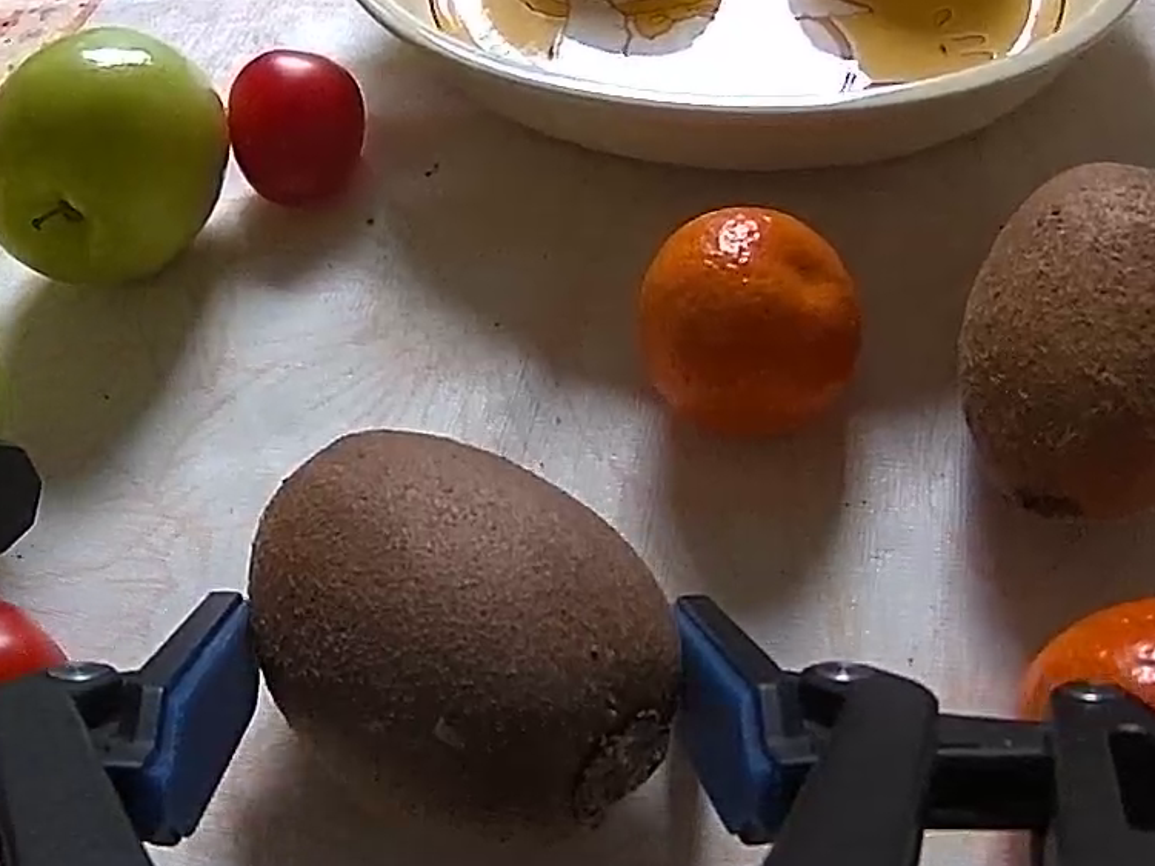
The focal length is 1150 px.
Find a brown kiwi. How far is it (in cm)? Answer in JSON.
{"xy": [1121, 299], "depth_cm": 14.9}
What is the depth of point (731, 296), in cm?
17.8
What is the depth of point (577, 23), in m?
0.269
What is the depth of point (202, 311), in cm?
23.9
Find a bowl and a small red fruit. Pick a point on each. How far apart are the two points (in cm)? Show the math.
Bowl: at (728, 28), depth ≈ 25.8 cm
Small red fruit: at (292, 105), depth ≈ 24.1 cm
Offset across the image ≈ 10.2 cm
Depth offset = 25.8 - 24.1 = 1.7 cm
Distance = √(offset across the image² + depth offset²) = √(10.2² + 1.7²) = 10.3 cm
